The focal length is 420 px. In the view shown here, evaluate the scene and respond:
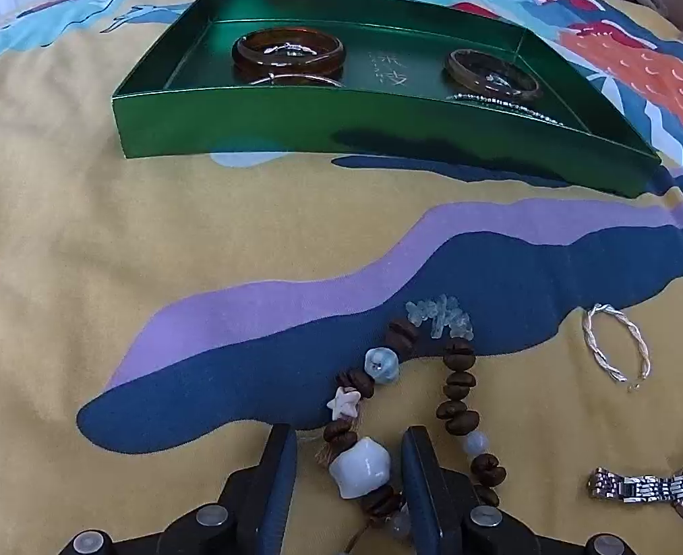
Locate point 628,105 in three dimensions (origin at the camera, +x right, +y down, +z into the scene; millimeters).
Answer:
(245, -159, 277)

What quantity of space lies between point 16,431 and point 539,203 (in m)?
0.238

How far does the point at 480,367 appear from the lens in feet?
0.414

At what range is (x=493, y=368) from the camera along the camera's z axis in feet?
0.415

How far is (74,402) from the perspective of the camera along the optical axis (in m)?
0.109

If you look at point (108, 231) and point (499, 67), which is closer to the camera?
point (108, 231)

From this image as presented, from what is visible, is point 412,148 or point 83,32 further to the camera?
point 83,32

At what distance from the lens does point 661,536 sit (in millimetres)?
92

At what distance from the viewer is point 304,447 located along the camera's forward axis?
10.9 centimetres

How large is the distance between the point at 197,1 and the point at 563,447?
0.366 meters

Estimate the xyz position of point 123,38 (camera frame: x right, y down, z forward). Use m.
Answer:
(-0.191, -0.219, 0.288)

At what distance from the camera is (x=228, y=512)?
0.236ft

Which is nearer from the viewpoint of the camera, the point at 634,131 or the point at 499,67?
the point at 634,131

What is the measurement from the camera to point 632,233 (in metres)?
0.187

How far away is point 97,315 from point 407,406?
0.359ft

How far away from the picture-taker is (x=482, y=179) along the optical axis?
0.193m

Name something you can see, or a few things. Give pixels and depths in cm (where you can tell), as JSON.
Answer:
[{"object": "patterned yellow bedspread", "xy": [3, 272], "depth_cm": 13.4}, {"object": "twisted silver bangle", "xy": [615, 350]}, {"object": "green tray", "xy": [359, 127], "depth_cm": 18.1}, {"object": "brown beaded bracelet", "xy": [456, 384]}, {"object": "silver watch", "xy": [646, 487], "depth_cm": 10.3}]
